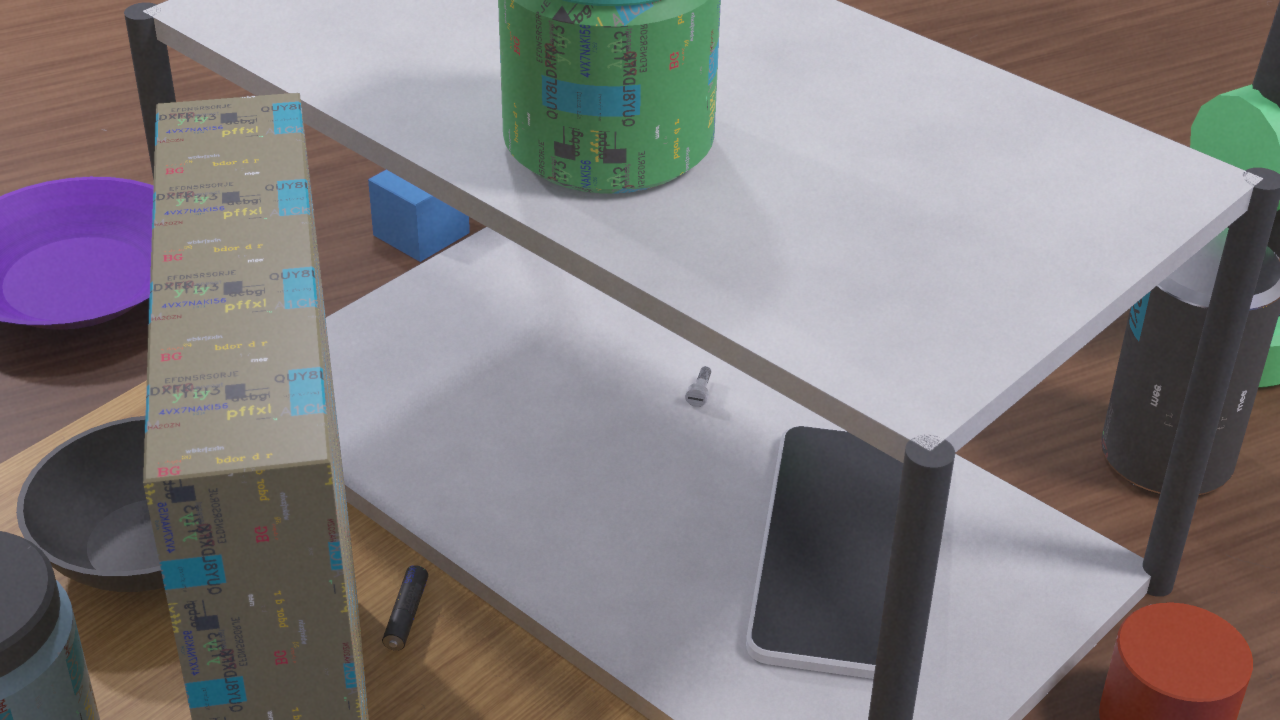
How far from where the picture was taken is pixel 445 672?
815 mm

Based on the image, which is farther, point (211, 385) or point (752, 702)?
point (752, 702)

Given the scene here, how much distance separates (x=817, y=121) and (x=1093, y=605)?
26.0cm

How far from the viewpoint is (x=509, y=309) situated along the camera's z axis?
1.004 meters

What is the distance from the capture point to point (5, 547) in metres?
0.667

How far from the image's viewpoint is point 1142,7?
1.310 m

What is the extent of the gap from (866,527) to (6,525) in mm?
407

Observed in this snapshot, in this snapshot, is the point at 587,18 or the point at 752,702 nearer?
the point at 587,18

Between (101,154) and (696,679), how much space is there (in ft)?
1.830

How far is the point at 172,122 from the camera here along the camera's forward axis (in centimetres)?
66.3

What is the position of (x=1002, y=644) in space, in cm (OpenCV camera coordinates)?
(16.0, 12.5, 81.8)

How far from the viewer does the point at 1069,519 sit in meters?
0.881

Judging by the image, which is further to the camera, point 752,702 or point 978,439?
point 978,439

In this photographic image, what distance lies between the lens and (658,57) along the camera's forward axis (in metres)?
0.670

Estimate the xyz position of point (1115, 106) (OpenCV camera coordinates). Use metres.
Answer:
(0.308, -0.164, 1.203)

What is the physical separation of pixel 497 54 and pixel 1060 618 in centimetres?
35.2

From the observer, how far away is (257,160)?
0.645 m
